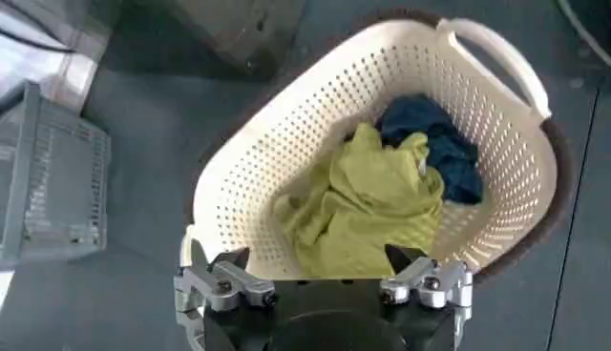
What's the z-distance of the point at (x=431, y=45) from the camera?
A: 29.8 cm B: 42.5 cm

A

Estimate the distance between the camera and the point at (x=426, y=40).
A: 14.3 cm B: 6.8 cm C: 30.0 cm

C

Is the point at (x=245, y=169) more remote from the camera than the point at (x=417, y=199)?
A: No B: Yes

B

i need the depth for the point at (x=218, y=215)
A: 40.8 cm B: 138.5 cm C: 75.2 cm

A

